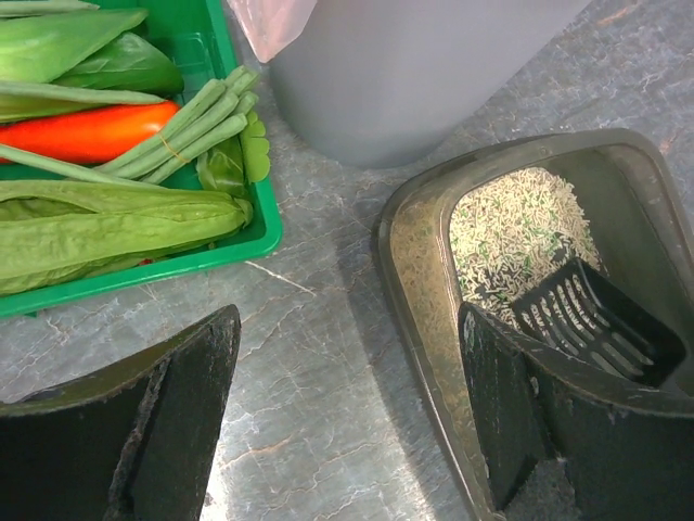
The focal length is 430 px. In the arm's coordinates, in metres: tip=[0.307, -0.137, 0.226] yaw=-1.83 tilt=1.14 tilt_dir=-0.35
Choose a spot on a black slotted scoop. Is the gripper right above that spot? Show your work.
Black slotted scoop: pixel (577, 312)
Spot straight below the gripper: (301, 352)
Error right in the picture ≈ 0.246 m
Error up in the picture ≈ 0.034 m
Picture right, in the arm's axes = (cos(yaw), sin(yaw)) = (cos(-1.83), sin(-1.83)) = (-0.256, -0.967)
Picture up, in the arm's axes = (-sin(yaw), cos(yaw)) = (0.967, -0.256)
Move = error right × picture right + error up × picture up = 0.246 × (-0.256, -0.967) + 0.034 × (0.967, -0.256) = (-0.030, -0.247) m
Goal = tip + move = (0.307, -0.137) + (-0.030, -0.247) = (0.277, -0.384) m
Distance to move = √((-0.030)² + (-0.247)²) = 0.249 m
Lined up (within 0.02 m)? 0.249 ≥ 0.02, so no
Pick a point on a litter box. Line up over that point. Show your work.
Litter box: pixel (618, 173)
Spot straight below the gripper: (301, 352)
Error right in the picture ≈ 0.251 m
Error up in the picture ≈ 0.140 m
Picture right, in the arm's axes = (cos(yaw), sin(yaw)) = (cos(-1.83), sin(-1.83)) = (-0.256, -0.967)
Picture up, in the arm's axes = (-sin(yaw), cos(yaw)) = (0.967, -0.256)
Move = error right × picture right + error up × picture up = 0.251 × (-0.256, -0.967) + 0.140 × (0.967, -0.256) = (0.071, -0.279) m
Goal = tip + move = (0.307, -0.137) + (0.071, -0.279) = (0.378, -0.416) m
Distance to move = √(0.071² + (-0.279)²) = 0.288 m
Lined up to begin with (within 0.02 m)? 0.288 ≥ 0.02, so no
